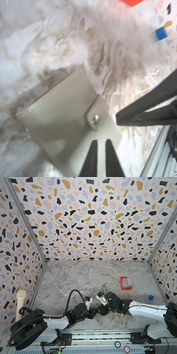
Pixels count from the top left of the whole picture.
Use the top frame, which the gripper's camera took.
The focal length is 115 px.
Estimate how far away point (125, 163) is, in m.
0.176
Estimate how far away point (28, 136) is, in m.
0.102
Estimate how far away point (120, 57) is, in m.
0.232
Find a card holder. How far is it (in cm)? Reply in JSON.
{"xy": [60, 116], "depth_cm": 10.6}
